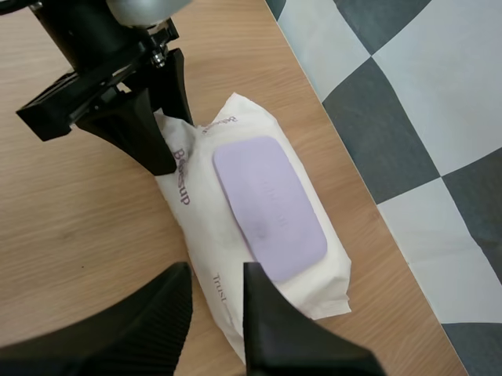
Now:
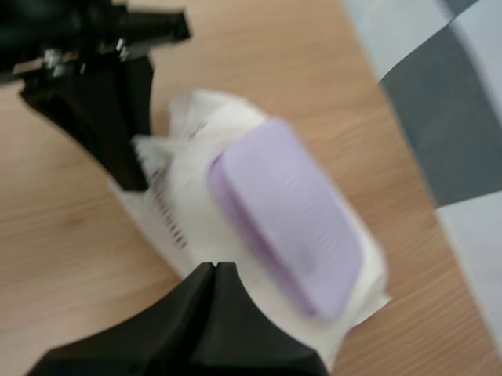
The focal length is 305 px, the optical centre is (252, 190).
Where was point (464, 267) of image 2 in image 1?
[403, 250]
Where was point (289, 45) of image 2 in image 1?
[245, 75]
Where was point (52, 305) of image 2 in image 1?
[51, 314]
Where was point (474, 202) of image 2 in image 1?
[403, 195]
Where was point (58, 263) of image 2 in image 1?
[54, 275]
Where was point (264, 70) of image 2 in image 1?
[226, 96]
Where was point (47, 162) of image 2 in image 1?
[36, 183]
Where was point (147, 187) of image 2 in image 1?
moved
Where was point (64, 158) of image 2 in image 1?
[53, 179]
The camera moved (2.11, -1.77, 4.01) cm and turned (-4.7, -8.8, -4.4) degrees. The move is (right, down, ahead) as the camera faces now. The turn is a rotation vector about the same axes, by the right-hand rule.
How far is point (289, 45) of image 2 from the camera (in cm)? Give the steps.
In image 1: (245, 75)
Lens distortion: small
With the camera's turn undone = (245, 75) rotated by (4.7, 8.8, 4.4) degrees = (303, 46)
Disparity in x = 303 - 289 = 14 px
Pixels from centre = 303 - 252 = 51 px
Depth = (focal length × move right - pixels from centre × move ahead) / disparity = (305 × 2.11 - 51 × 4.01) / 14 = (643.55 - 204.51) / 14 = 439.04 / 14 = 31.4 cm
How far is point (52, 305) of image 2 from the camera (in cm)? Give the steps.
In image 1: (51, 314)
Lens distortion: small
With the camera's turn undone = (51, 314) rotated by (4.7, 8.8, 4.4) degrees = (110, 265)
Disparity in x = 110 - 52 = 58 px
Pixels from centre = 110 - 252 = -142 px
Depth = (focal length × move right - pixels from centre × move ahead) / disparity = (305 × 2.11 - (-142) × 4.01) / 58 = (643.55 - (-569.42)) / 58 = 1212.97 / 58 = 20.9 cm
